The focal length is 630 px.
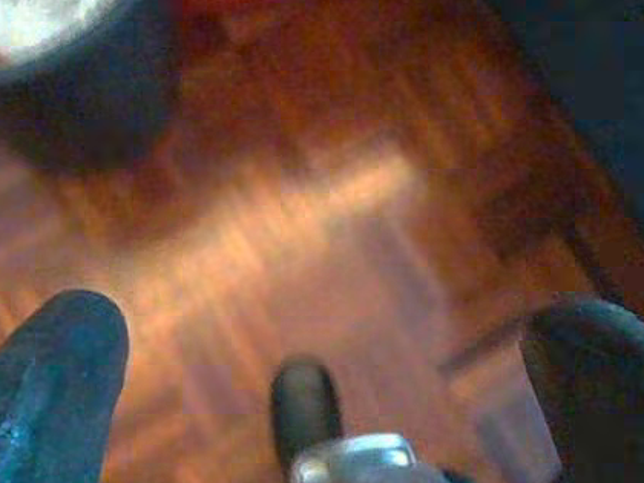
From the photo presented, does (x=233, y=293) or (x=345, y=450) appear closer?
(x=345, y=450)

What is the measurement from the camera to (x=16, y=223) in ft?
2.131

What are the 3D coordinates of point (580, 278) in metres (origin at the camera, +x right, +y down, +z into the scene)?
(0.281, 0.042, 0.693)

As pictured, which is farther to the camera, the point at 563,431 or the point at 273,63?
the point at 273,63

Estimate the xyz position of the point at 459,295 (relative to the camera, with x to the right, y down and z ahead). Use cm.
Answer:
(14.6, 5.9, 67.6)

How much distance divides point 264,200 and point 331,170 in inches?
3.19

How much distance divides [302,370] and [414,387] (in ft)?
0.400

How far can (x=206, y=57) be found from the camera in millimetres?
699

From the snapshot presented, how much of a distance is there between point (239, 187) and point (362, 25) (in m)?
0.236

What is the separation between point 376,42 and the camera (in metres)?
0.724

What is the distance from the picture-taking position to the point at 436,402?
650 millimetres

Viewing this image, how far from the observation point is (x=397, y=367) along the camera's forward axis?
654 mm

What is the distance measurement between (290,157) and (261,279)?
0.139m

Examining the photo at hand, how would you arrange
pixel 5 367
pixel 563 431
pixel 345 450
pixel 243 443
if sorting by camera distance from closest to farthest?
pixel 5 367 < pixel 563 431 < pixel 345 450 < pixel 243 443

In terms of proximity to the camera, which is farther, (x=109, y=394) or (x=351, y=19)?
(x=351, y=19)

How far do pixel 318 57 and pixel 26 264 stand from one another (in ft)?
1.289

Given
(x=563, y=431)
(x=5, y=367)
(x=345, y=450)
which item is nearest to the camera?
(x=5, y=367)

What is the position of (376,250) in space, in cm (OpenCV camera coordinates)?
(5.7, 1.1, 67.5)

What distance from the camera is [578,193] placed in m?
0.711

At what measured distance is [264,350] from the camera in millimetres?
645

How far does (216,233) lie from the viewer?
2.175 feet

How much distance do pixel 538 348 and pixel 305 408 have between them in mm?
532

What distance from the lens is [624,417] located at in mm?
77
